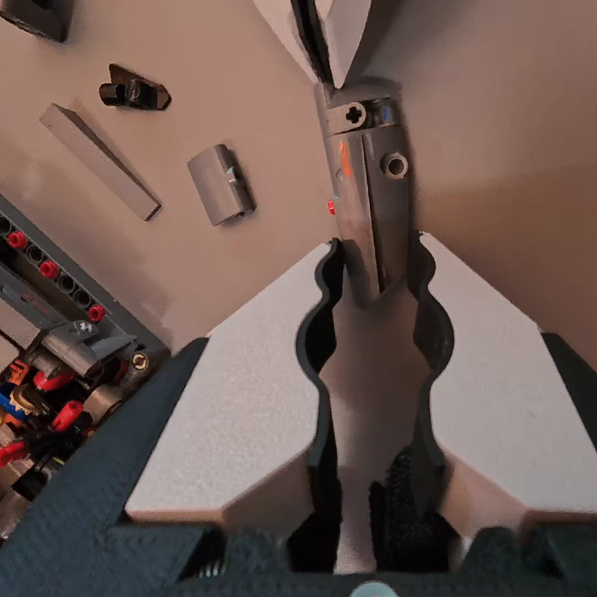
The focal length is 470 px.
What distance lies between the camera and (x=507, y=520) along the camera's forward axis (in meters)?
0.06

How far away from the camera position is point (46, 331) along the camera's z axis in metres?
0.15

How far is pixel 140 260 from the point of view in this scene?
18.2cm

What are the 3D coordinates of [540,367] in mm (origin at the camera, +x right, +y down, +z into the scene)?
(45, 13, 79)

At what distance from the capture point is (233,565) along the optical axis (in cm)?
5.9

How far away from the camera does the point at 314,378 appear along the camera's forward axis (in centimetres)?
8.5

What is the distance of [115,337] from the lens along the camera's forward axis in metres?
0.17

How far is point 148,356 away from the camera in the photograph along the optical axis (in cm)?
17.1

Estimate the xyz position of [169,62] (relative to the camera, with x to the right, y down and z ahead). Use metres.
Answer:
(-0.043, -0.083, 0.171)

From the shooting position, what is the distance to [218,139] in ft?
0.55

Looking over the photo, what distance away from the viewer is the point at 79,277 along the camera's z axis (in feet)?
0.60
